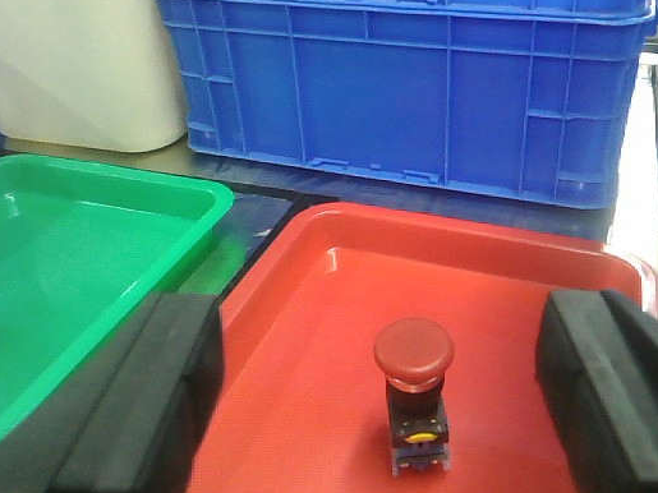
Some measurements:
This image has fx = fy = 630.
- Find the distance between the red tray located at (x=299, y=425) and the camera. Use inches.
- roughly 13.8 inches
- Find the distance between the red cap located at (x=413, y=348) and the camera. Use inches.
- roughly 11.7 inches
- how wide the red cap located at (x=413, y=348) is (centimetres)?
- roughly 3.5 centimetres
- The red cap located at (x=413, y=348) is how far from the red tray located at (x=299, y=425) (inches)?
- roughly 3.9 inches
